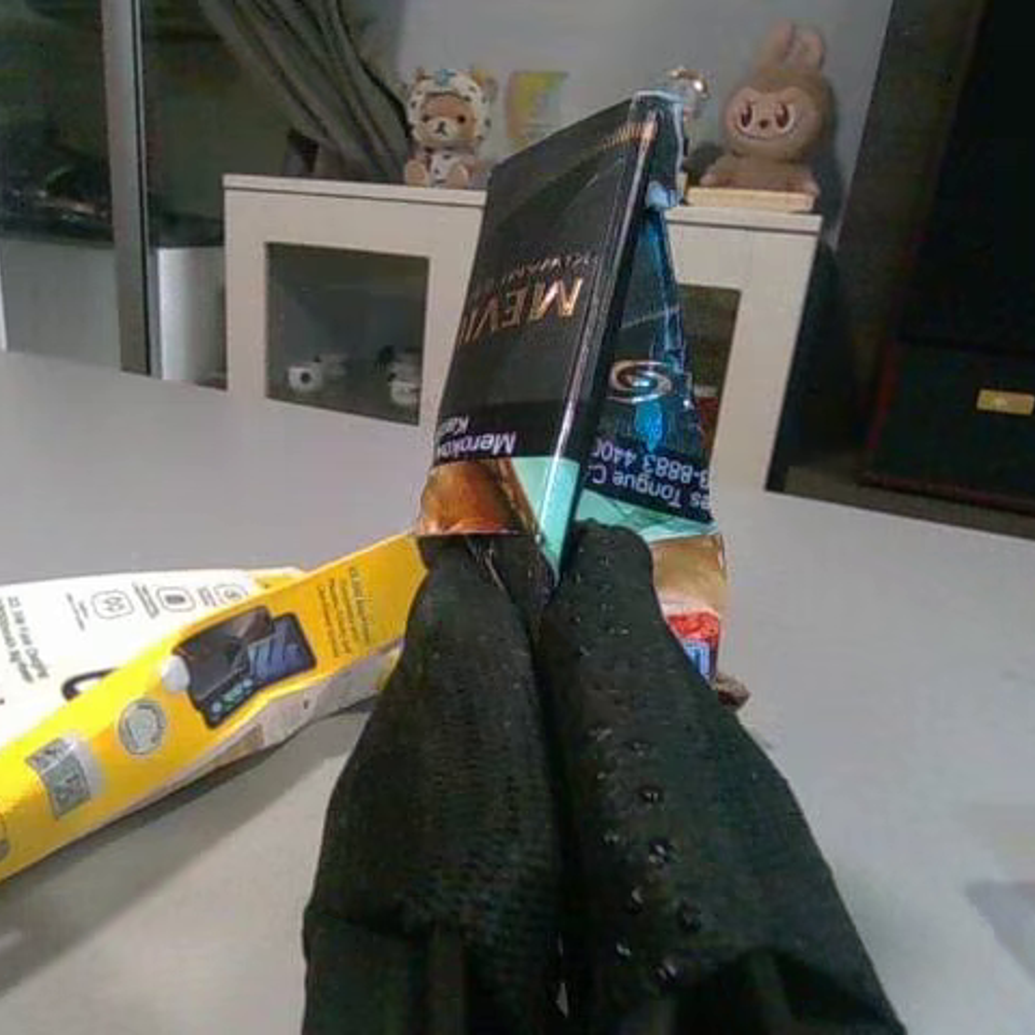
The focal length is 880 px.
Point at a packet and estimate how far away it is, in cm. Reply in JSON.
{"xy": [296, 652], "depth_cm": 27.6}
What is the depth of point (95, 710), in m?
0.225
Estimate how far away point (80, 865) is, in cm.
23.8
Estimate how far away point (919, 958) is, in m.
0.229
